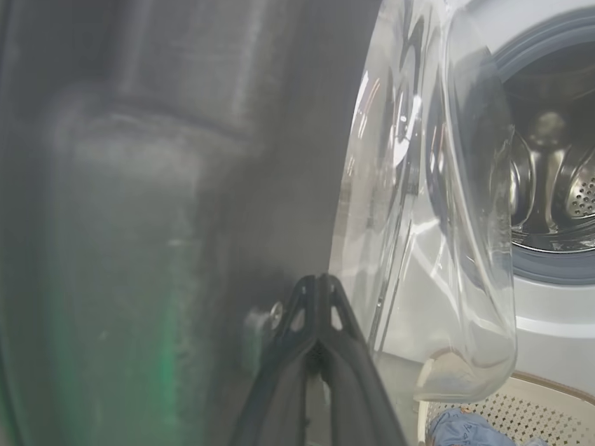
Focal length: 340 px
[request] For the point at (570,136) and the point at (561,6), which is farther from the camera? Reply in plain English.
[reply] That would be the point at (570,136).
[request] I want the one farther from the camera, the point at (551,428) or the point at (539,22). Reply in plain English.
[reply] The point at (551,428), it's more distant.
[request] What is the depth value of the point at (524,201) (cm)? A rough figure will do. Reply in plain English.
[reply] Its depth is about 72 cm.
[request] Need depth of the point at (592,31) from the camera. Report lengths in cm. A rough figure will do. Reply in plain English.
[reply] About 34 cm from the camera.
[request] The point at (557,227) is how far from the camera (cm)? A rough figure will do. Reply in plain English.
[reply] That's 70 cm.
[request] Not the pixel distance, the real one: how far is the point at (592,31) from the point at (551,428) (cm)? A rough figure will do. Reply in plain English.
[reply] Best guess: 56 cm.
